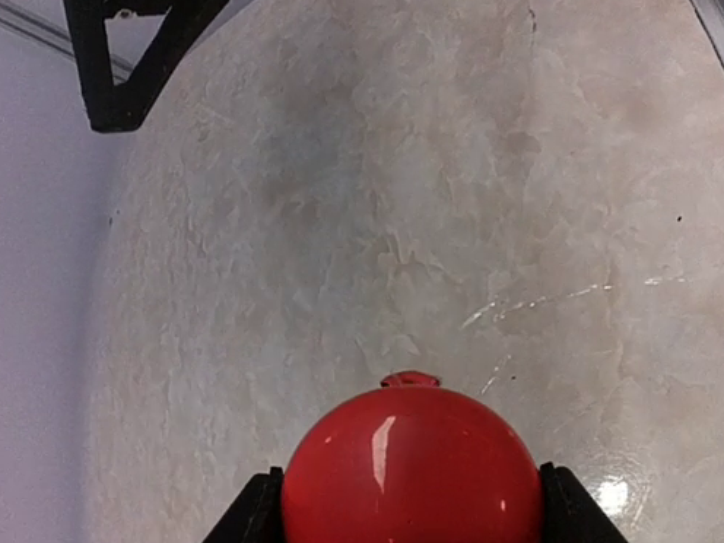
Prompt: Say how far the surface at <689, 240> is from the surface at <520, 155>.
Response: 10.8 cm

Prompt: Say how far the surface at <447, 292> is from the surface at <127, 453>.
Response: 41.3 cm

Prompt: Say how far the surface at <480, 126> is from the surface at <197, 99>.
Response: 40.6 cm

Prompt: Is it the surface at <248, 345> or the surface at <520, 155> that's closer to the camera?
Response: The surface at <520, 155>

Prompt: Tell me the distance from the camera to the surface at <480, 126>.
Response: 29.7 cm

Prompt: please estimate depth for the surface at <689, 240>
Response: 20.3 cm

Prompt: Please tell me the depth of the surface at <197, 99> as seen from the camera.
Response: 57.6 cm

